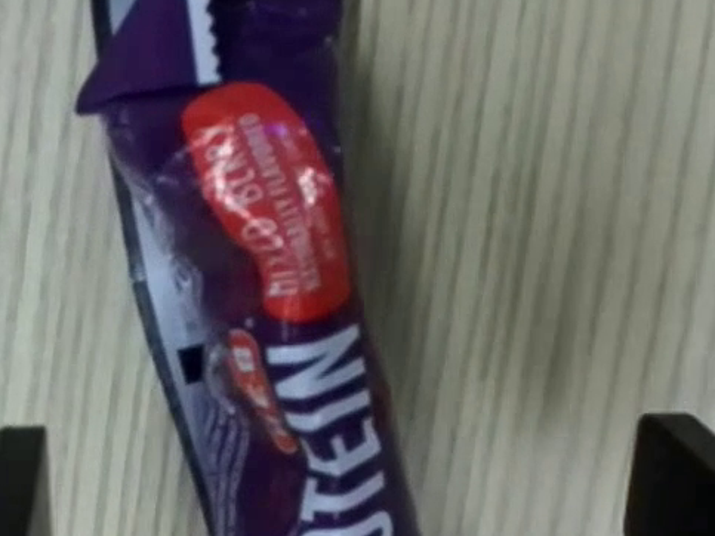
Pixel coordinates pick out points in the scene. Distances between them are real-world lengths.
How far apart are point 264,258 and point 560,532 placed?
84 millimetres

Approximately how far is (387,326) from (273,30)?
0.204 feet

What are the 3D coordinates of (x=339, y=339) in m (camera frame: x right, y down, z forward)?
(-0.003, 0.010, 0.156)

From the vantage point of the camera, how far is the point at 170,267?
0.17m

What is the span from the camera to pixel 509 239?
195 mm

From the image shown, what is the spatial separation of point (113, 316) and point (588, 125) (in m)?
0.09

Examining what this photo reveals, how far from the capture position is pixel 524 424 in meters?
0.20

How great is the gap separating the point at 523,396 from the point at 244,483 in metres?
0.06

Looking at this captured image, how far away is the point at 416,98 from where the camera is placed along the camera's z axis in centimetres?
19.2

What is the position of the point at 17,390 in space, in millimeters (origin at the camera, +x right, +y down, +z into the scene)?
(-63, 23, 194)

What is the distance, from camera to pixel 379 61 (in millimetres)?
192

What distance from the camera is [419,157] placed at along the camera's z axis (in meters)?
0.19

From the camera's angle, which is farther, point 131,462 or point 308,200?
point 131,462

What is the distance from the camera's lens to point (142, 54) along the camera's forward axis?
0.496ft

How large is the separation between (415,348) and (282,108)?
6.0cm

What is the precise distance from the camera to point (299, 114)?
0.506 ft

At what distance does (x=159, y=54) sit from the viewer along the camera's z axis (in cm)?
15.1

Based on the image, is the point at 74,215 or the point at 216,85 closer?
the point at 216,85

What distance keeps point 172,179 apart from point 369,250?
5.1 cm

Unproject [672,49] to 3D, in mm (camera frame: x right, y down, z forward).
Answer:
(49, -35, 193)
